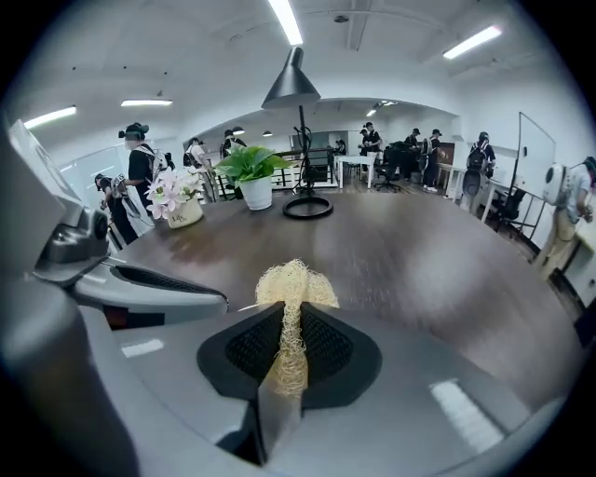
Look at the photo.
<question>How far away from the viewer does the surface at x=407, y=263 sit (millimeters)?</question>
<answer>173 mm.</answer>
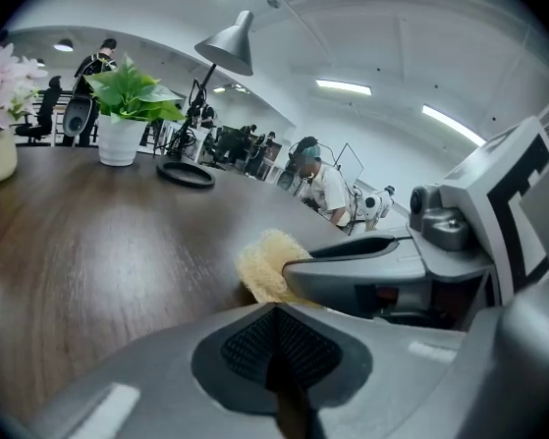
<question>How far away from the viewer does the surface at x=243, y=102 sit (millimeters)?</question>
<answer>3754 mm.</answer>
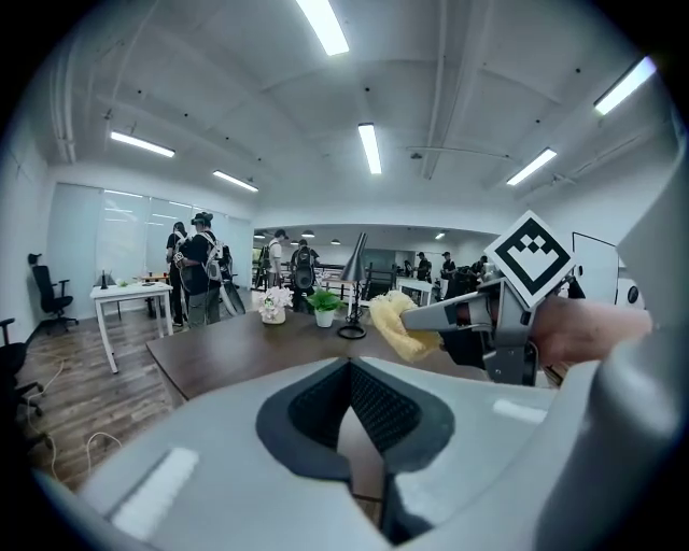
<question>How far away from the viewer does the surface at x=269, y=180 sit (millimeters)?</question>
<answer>4147 mm.</answer>
